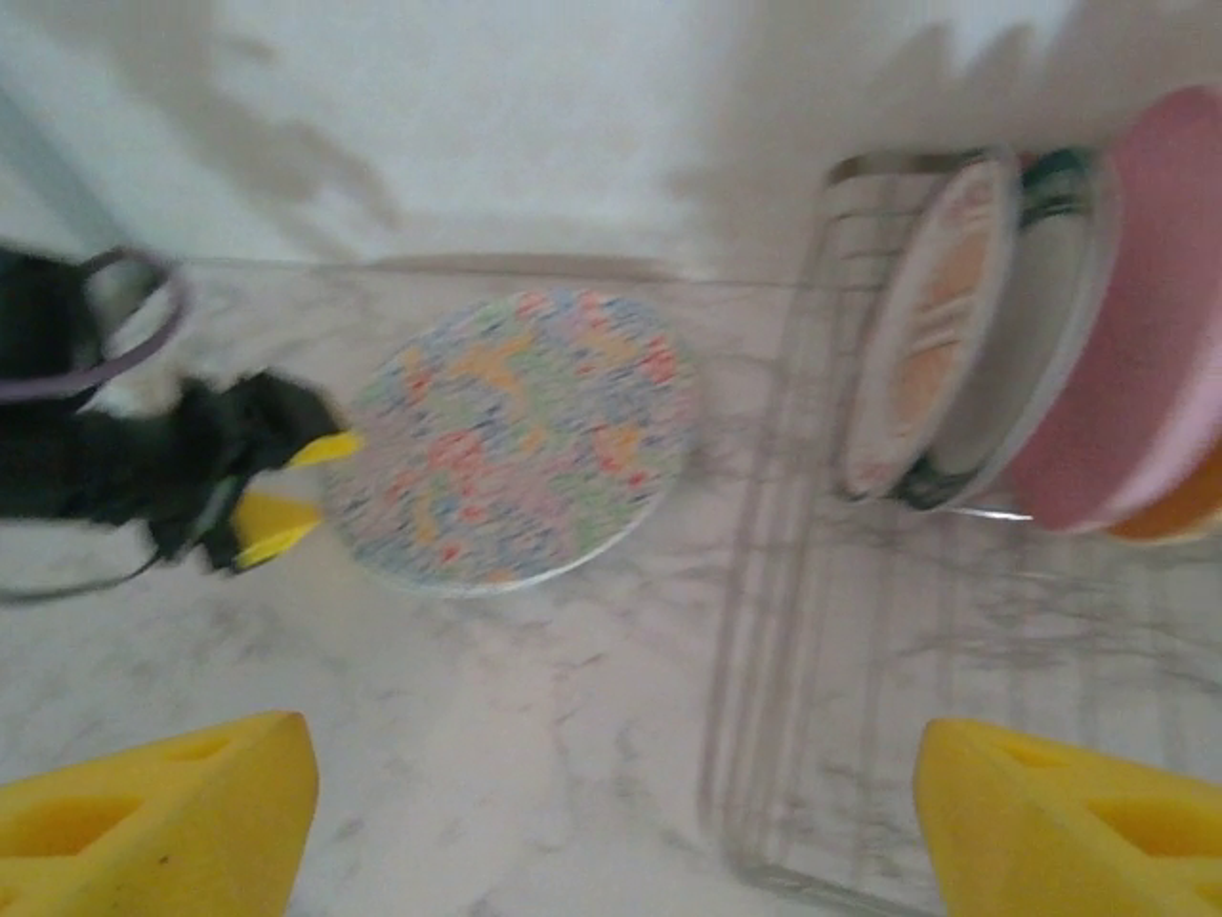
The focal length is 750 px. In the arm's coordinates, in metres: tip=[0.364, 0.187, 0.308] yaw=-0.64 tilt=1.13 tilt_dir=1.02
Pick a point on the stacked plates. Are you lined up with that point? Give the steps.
Stacked plates: pixel (506, 436)
Spot straight below the gripper: below the picture
Offset right in the picture ≈ -0.128 m
Offset up in the picture ≈ 0.305 m
Picture right, in the arm's axes = (cos(yaw), sin(yaw)) = (cos(-0.64), sin(-0.64)) = (0.802, -0.597)
Picture up, in the arm's axes = (-sin(yaw), cos(yaw)) = (0.597, 0.802)
Move = offset right × picture right + offset up × picture up = -0.128 × (0.802, -0.597) + 0.305 × (0.597, 0.802) = (0.079, 0.321) m
Goal = tip + move = (0.364, 0.187) + (0.079, 0.321) = (0.443, 0.508) m
Distance to move = √(0.079² + 0.321²) = 0.331 m
Lined up (within 0.02 m)? 0.331 ≥ 0.02, so no
